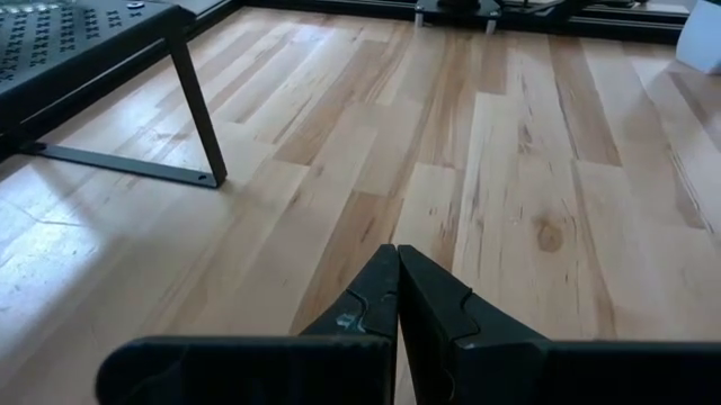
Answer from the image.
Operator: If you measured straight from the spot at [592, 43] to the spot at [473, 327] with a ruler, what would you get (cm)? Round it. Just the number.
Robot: 59
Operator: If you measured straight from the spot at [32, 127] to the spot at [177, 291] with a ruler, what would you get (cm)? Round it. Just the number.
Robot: 27
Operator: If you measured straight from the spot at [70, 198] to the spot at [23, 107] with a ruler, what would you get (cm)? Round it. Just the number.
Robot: 18
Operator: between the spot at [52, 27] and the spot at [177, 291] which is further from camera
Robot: spot at [177, 291]
